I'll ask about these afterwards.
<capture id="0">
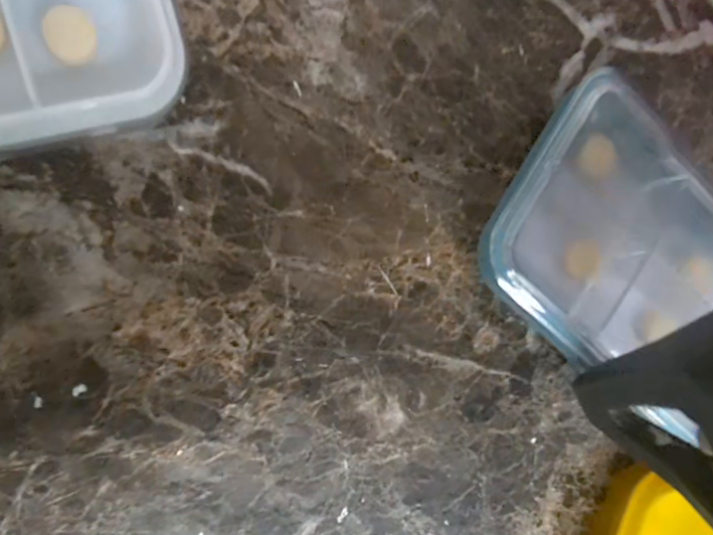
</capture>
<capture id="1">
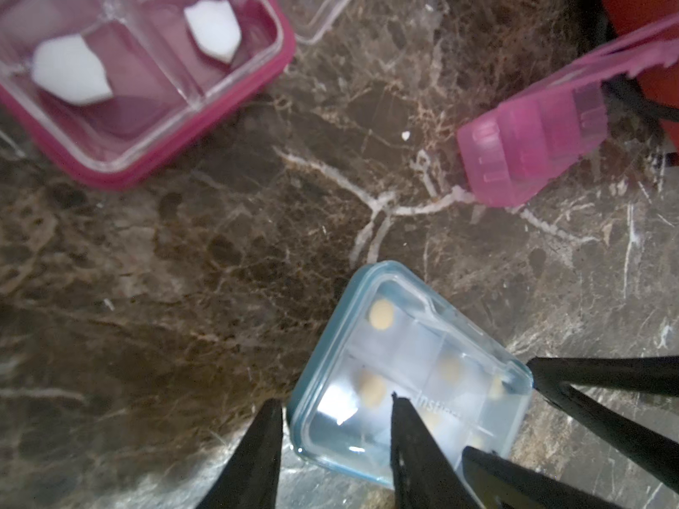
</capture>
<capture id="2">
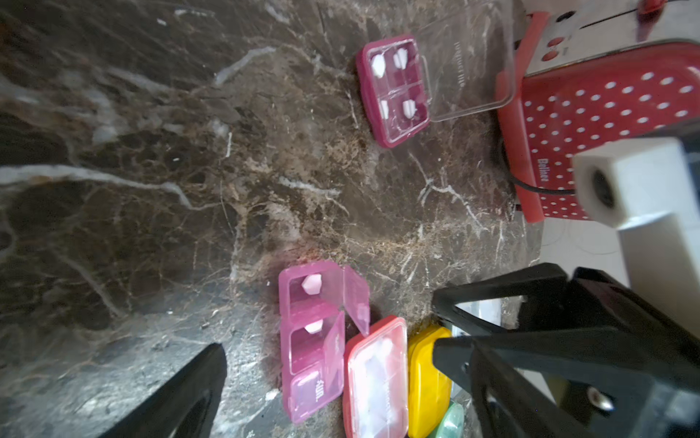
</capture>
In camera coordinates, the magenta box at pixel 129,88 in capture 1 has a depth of 7.2 cm.
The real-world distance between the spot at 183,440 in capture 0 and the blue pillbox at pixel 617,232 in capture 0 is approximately 13.4 cm.
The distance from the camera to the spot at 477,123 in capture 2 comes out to 31.9 cm.
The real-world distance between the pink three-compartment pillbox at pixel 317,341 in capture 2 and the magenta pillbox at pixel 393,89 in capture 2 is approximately 18.5 cm.
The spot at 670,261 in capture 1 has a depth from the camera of 26.7 cm.
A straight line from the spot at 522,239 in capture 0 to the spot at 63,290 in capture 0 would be 11.7 cm long.
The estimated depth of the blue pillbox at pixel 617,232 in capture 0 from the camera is 20.0 cm.
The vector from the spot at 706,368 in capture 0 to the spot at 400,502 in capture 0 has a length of 9.2 cm.
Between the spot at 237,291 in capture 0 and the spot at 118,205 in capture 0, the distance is 3.4 cm.
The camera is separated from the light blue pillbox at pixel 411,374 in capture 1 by 12.4 cm.
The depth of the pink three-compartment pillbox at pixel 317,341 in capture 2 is 16.1 cm.
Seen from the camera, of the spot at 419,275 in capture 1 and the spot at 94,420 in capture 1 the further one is the spot at 419,275 in capture 1.
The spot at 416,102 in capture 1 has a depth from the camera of 12.3 cm.
